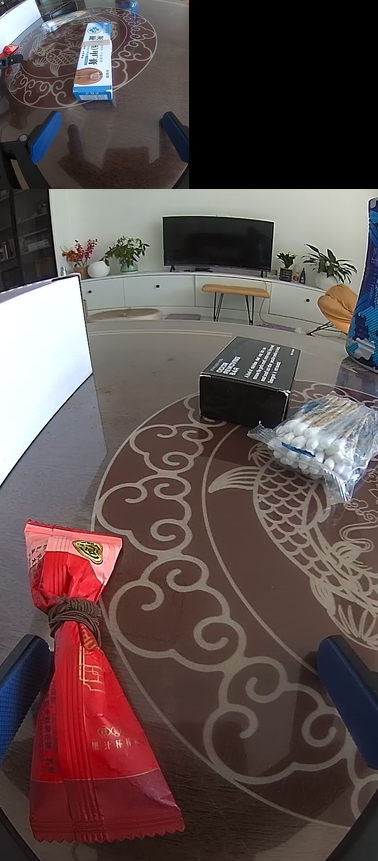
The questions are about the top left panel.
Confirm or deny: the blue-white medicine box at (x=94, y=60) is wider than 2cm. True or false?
True.
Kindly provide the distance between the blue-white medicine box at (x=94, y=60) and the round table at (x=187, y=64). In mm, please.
135
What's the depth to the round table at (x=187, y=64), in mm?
154
